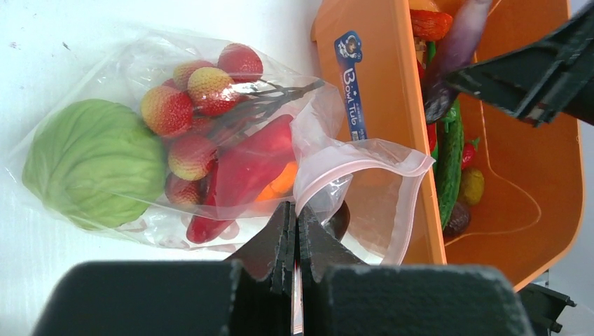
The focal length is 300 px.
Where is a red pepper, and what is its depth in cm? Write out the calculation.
Pixel: (471, 146)
Edge pixels: (466, 167), (471, 141)
Apparent size = √((471 - 466)² + (167 - 141)²) = 26 px
Real size ≈ 4.0 cm
Distance from the camera = focal length · real size / apparent size = 300 · 4.0 / 26 = 46.2 cm
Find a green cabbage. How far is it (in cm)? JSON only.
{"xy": [95, 164], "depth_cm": 20.7}
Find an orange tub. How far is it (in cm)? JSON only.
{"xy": [527, 215], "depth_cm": 40.4}
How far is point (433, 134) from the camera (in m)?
0.408
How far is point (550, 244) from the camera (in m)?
0.358
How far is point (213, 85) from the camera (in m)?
0.249
